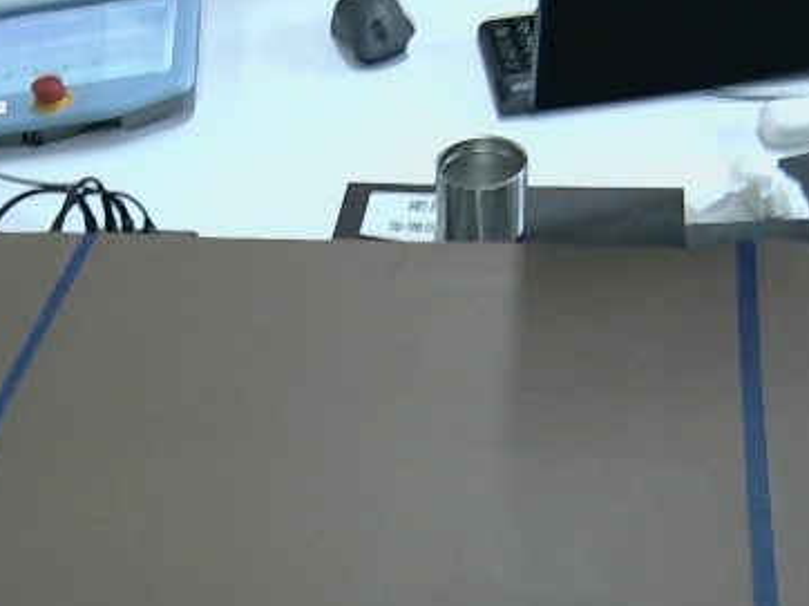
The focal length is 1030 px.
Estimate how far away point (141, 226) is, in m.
0.788
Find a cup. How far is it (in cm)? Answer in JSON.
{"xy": [481, 188], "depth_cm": 61.9}
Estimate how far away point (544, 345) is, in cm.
55.7
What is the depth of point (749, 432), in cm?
50.5
